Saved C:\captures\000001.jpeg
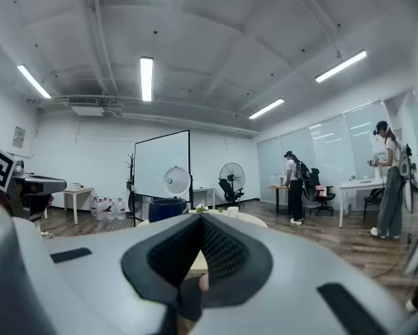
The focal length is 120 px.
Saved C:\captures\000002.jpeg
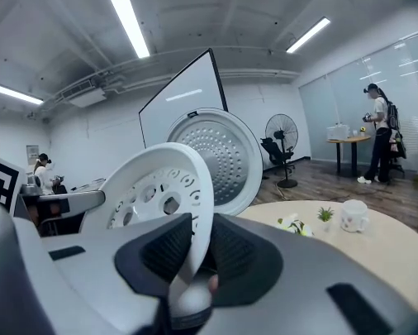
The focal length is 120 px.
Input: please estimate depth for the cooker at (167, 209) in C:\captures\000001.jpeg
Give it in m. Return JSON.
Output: {"estimate_m": 0.77}
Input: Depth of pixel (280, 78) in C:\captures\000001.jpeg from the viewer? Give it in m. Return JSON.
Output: {"estimate_m": 2.62}
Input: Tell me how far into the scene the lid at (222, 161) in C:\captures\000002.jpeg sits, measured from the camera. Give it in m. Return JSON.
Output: {"estimate_m": 0.27}
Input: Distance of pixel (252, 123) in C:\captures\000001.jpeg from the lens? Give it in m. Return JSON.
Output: {"estimate_m": 4.94}
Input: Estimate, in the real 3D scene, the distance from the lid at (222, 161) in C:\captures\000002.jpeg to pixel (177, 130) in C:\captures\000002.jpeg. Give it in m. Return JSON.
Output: {"estimate_m": 0.14}
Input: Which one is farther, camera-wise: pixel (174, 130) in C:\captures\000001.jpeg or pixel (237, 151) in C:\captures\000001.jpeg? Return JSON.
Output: {"estimate": "pixel (237, 151) in C:\\captures\\000001.jpeg"}
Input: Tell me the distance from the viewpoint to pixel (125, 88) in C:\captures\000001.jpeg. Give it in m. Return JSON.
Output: {"estimate_m": 2.74}
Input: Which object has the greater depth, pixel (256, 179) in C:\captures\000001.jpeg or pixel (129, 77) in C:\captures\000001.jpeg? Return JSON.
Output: {"estimate": "pixel (256, 179) in C:\\captures\\000001.jpeg"}
